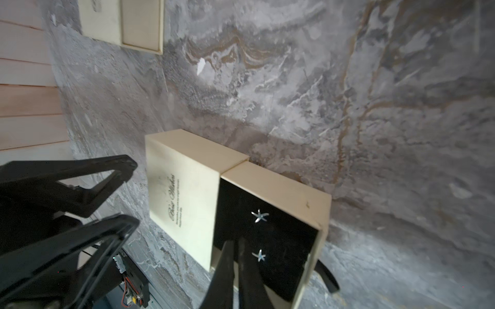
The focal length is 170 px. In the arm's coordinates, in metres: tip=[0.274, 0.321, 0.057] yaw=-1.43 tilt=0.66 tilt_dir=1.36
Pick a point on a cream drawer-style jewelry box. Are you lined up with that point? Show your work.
Cream drawer-style jewelry box: at (208, 190)
Going straight down, the gripper lands at: (253, 235)
Gap right in the picture ≈ -0.027 m
Gap up in the picture ≈ 0.024 m
Picture right, in the arm's axes = (cos(yaw), sin(yaw)) = (cos(-1.43), sin(-1.43)) = (0.140, -0.990)
Picture up, in the arm's axes = (-sin(yaw), cos(yaw)) = (0.990, 0.140)
Move = gap right × picture right + gap up × picture up = -0.027 × (0.140, -0.990) + 0.024 × (0.990, 0.140) = (0.020, 0.030) m
Goal = tip + move = (0.274, 0.321) + (0.020, 0.030) = (0.294, 0.351) m
Distance to move = √(0.020² + 0.030²) = 0.036 m
Lined up (within 0.02 m)? 0.036 ≥ 0.02, so no
